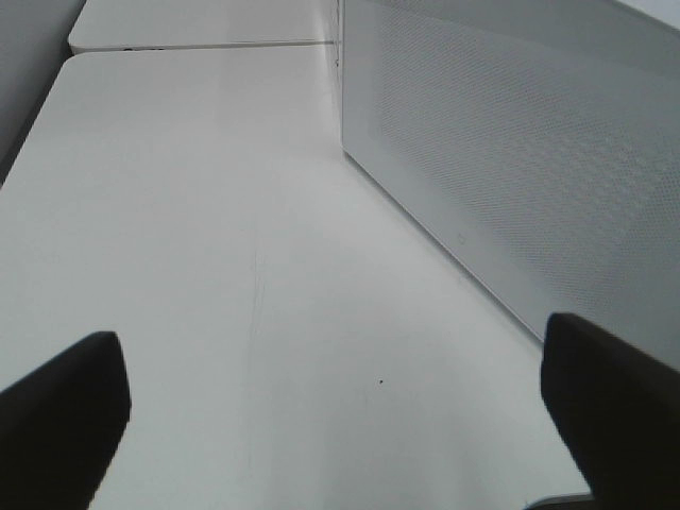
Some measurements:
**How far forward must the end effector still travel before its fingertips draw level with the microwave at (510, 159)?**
9.4 in

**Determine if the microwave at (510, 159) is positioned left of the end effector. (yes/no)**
no

